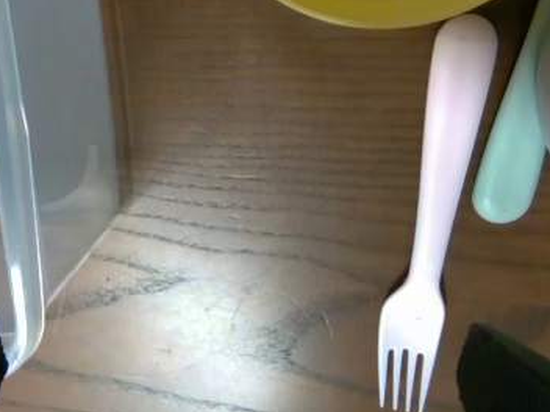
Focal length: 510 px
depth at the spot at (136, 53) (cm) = 19.9
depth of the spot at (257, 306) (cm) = 22.8
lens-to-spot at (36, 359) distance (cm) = 24.5
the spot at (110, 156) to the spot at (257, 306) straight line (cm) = 9.2
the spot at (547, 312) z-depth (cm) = 22.1
